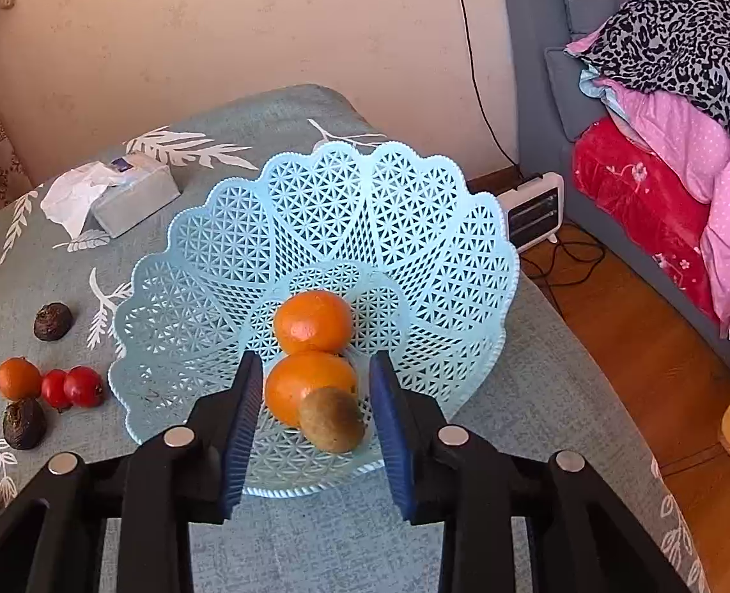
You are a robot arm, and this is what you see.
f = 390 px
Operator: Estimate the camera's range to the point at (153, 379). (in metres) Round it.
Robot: Roughly 0.19 metres
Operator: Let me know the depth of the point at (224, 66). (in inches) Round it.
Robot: Roughly 36 inches
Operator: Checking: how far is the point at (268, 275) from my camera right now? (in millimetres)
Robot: Roughly 264 millimetres
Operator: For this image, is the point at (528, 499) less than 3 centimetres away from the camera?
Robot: No
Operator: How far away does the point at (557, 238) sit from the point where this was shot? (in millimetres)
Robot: Roughly 1298 millimetres
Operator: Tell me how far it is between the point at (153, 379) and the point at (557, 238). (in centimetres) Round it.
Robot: Roughly 140 centimetres
